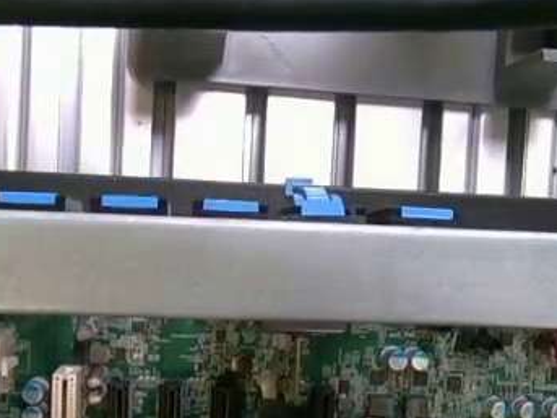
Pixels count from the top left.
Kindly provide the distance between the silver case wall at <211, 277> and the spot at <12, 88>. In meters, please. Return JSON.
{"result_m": 0.199}

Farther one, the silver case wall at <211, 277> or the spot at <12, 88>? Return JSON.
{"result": "spot at <12, 88>"}

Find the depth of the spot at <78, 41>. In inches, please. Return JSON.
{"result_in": 10.6}

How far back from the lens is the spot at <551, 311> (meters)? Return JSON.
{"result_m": 0.114}

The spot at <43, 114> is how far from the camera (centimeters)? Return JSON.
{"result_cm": 26.7}

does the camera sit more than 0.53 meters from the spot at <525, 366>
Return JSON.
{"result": false}

